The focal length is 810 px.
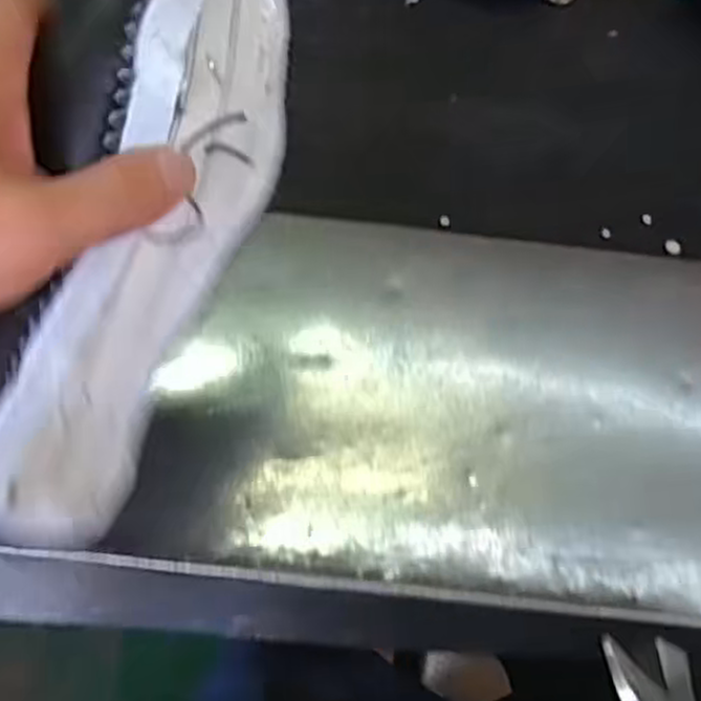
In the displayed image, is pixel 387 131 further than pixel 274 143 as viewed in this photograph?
Yes

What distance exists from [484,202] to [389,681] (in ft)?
1.180

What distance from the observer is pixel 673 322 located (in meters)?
0.465

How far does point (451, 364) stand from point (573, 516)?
0.107 meters

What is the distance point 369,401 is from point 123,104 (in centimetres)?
22.2

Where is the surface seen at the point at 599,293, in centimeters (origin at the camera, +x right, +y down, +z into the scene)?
(14.8, -3.2, 47.5)

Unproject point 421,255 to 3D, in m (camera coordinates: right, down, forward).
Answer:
(0.045, -0.057, 0.494)

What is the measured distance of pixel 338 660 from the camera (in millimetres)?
595

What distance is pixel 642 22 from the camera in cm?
64.3

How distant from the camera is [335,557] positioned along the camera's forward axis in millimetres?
404

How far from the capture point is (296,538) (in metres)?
0.414

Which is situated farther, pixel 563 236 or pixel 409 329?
pixel 563 236

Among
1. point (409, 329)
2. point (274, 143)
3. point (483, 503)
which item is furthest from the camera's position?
point (409, 329)

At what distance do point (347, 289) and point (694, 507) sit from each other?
8.94 inches

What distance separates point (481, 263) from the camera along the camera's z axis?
0.490m

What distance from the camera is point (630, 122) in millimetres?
596

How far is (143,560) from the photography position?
0.395m

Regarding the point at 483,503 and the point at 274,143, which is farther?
the point at 483,503

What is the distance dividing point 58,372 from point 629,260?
1.127 feet

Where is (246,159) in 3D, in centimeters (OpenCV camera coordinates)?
(-3.9, -7.3, 32.1)

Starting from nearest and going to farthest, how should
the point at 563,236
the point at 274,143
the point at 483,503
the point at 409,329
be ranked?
the point at 274,143 < the point at 483,503 < the point at 409,329 < the point at 563,236

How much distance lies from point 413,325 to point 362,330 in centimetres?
3.0

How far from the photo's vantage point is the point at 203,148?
0.307 metres
